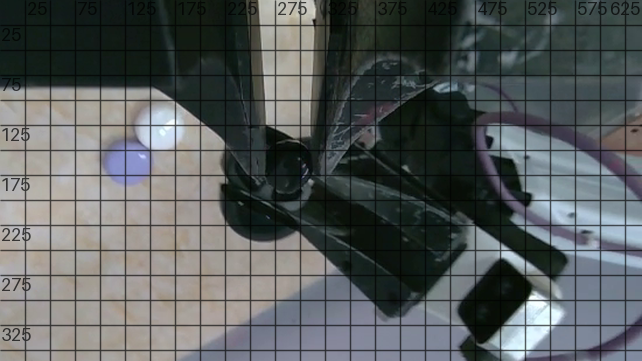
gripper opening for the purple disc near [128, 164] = 5.0cm
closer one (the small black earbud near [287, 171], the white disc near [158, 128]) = the small black earbud
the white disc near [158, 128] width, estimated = 4.8cm
